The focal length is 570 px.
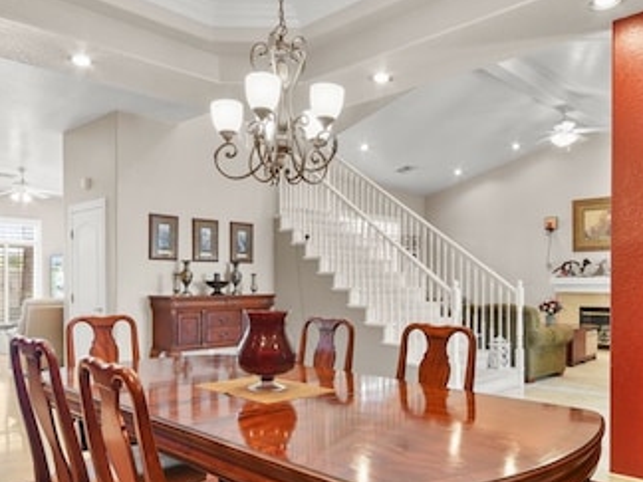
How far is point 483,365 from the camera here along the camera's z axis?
583cm

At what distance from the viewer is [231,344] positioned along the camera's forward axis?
6227 mm

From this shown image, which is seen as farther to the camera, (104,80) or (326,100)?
(104,80)

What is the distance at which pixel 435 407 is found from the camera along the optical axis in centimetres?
199

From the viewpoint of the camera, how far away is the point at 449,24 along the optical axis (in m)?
3.56

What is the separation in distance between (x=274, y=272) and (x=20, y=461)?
149 inches

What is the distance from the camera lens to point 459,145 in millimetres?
9588

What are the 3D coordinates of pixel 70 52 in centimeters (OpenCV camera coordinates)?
(-165, -123, 395)

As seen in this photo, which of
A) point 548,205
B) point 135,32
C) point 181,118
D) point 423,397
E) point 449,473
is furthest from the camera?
point 548,205

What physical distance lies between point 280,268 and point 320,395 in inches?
194

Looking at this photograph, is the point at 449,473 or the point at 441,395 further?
the point at 441,395

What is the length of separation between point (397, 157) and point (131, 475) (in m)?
8.73

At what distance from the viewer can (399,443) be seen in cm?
155

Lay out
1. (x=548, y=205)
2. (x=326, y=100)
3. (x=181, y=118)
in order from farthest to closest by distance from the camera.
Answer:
(x=548, y=205) > (x=181, y=118) > (x=326, y=100)

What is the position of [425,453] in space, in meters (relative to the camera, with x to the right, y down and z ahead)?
(0.28, 0.57, 1.46)

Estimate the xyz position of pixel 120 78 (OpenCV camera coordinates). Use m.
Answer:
(-1.48, -1.19, 4.40)

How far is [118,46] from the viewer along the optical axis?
3.95 m

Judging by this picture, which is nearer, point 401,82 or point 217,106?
point 217,106

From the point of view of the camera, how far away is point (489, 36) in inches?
143

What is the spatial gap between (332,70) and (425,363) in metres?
2.55

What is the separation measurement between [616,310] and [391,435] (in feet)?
7.21

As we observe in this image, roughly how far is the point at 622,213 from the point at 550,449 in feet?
7.16

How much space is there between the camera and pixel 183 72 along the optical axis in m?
4.30
